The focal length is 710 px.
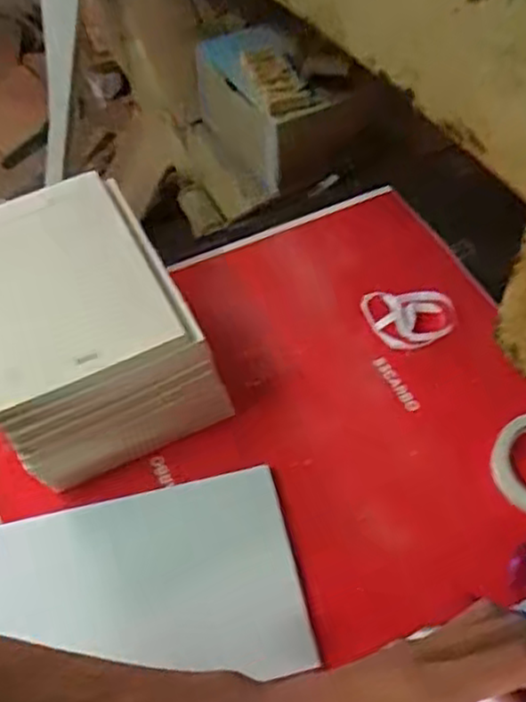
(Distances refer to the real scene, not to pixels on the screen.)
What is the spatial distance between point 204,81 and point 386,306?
1.981ft

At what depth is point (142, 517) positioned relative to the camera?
0.59m

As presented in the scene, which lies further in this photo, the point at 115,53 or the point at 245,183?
the point at 115,53

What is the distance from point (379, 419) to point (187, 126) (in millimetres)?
752

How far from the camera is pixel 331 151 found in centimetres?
101.6

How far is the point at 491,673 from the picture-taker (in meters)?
0.27

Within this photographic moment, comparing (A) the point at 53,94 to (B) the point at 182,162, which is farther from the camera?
(A) the point at 53,94

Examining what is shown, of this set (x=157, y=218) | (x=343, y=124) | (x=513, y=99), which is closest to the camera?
(x=513, y=99)

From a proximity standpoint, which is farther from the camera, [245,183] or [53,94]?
[53,94]

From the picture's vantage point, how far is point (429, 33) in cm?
56.0

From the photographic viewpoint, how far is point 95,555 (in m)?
0.59

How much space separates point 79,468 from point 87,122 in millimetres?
1595

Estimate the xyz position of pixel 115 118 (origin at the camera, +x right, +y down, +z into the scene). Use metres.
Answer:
(-0.387, -0.608, 1.976)

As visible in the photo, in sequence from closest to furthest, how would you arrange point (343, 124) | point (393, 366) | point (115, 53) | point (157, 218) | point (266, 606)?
point (266, 606) < point (393, 366) < point (343, 124) < point (157, 218) < point (115, 53)

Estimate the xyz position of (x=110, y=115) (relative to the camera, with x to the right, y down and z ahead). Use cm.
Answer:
(-39.7, -61.2, 196.6)

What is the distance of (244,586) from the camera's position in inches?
23.36

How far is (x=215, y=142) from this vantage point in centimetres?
121.2

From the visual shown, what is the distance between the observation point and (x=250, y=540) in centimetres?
59.2

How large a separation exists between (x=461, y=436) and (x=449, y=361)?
0.07 meters

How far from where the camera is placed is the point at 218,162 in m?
1.24

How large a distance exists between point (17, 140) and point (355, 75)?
1.39 metres

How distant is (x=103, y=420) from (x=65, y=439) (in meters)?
0.03

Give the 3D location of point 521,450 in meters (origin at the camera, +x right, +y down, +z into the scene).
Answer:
(0.222, 0.085, 0.594)
